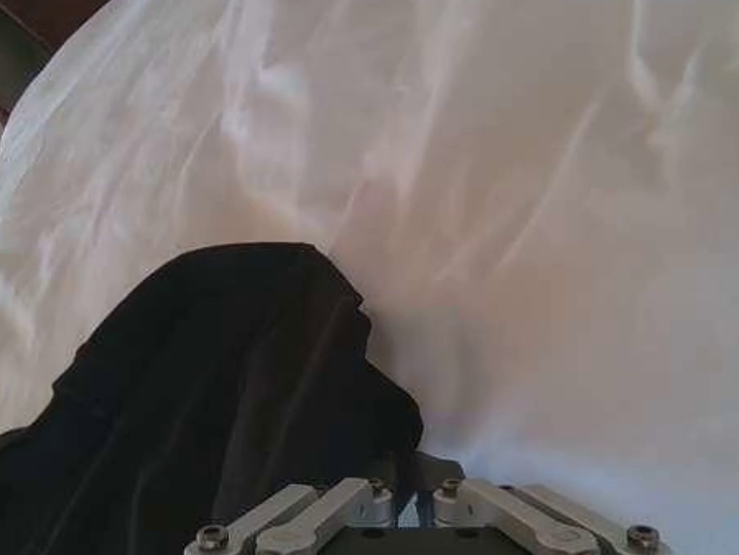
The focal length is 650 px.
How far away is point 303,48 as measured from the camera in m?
0.496

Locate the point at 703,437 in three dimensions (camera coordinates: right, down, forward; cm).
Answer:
(8.7, 4.2, 16.4)

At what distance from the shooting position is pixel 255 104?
1.634ft

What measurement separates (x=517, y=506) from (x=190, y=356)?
23.3 centimetres

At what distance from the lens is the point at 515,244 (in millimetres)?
247

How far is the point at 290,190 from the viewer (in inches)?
15.90

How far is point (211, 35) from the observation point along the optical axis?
0.686 m

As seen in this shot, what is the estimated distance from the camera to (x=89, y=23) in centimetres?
130.0

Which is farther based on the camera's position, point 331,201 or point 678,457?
point 331,201

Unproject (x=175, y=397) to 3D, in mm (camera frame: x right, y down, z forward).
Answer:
(-100, 62, 329)

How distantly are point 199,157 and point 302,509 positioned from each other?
1.380 feet

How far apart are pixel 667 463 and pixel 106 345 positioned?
290mm

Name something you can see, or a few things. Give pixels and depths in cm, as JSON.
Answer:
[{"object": "black sleeve", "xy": [185, 420], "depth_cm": 30.5}]

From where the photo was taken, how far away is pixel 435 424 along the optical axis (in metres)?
0.222

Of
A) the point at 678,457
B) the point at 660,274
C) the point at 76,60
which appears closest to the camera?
the point at 678,457

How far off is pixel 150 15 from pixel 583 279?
916mm

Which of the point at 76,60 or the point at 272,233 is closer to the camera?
the point at 272,233

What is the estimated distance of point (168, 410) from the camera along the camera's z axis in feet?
1.072
